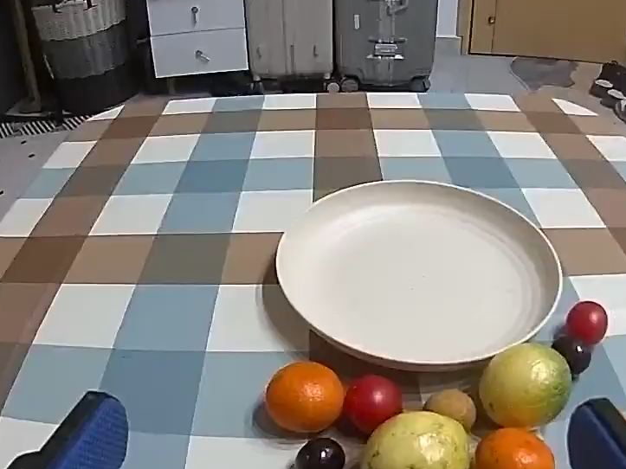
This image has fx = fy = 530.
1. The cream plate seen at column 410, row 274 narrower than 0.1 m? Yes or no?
No
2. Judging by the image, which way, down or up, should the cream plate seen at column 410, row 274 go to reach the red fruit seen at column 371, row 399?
Down
